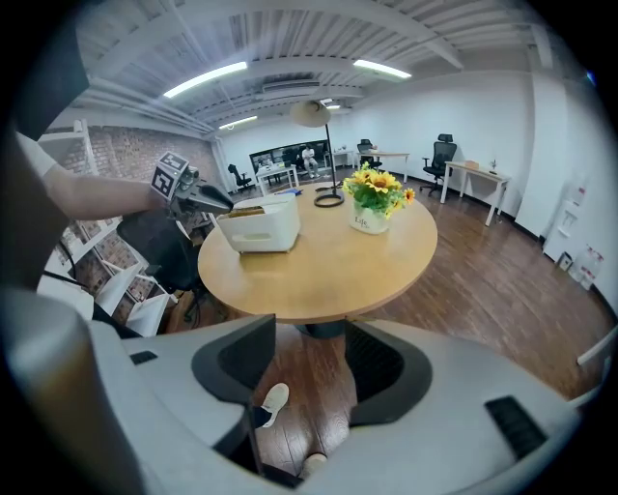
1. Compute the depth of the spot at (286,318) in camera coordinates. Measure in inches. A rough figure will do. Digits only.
9
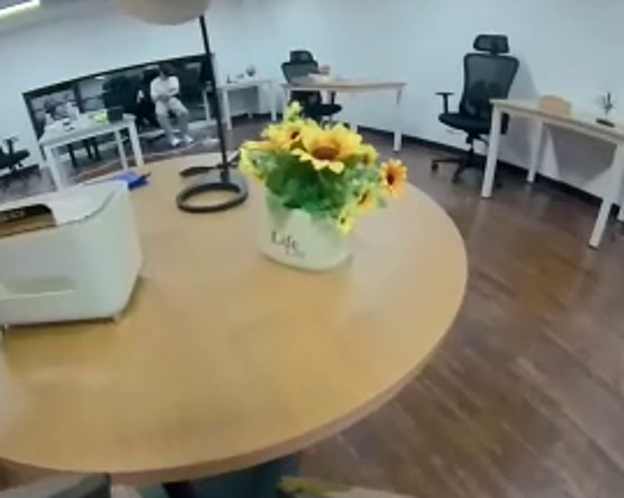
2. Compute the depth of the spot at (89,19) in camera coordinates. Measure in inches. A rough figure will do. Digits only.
158
